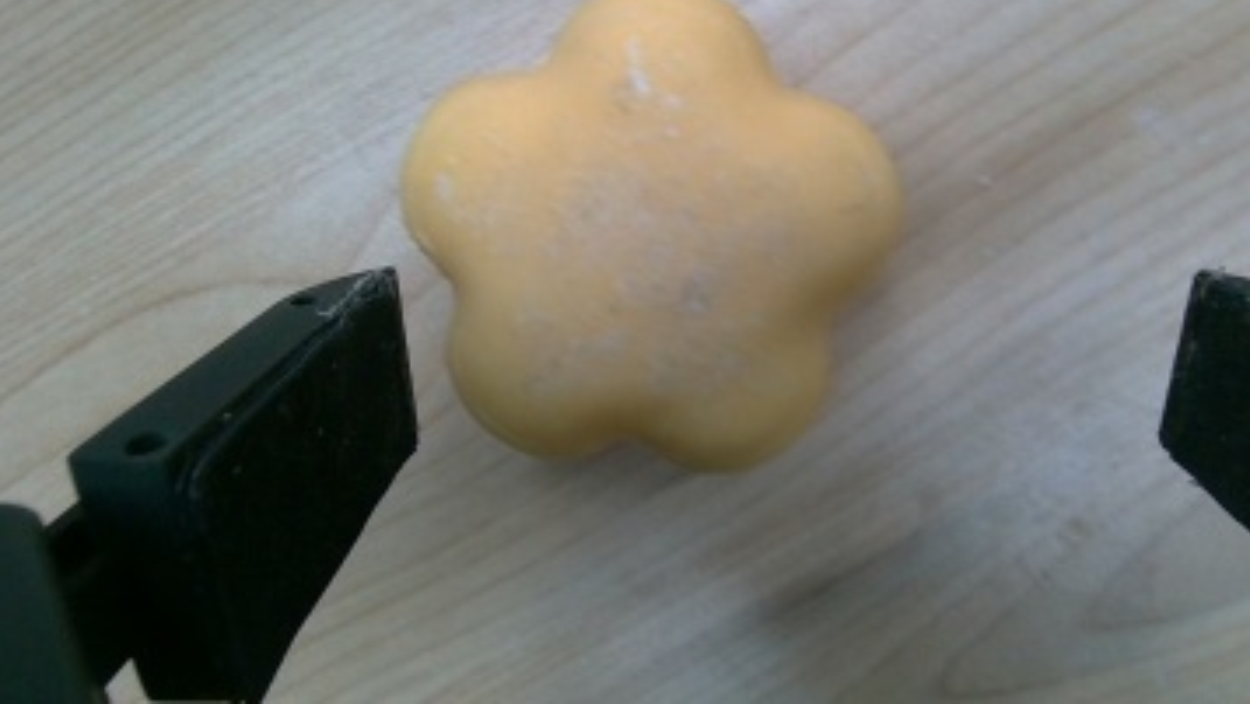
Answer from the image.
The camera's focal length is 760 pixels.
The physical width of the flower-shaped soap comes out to 6.5 cm.
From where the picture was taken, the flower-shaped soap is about 9.5 cm away.
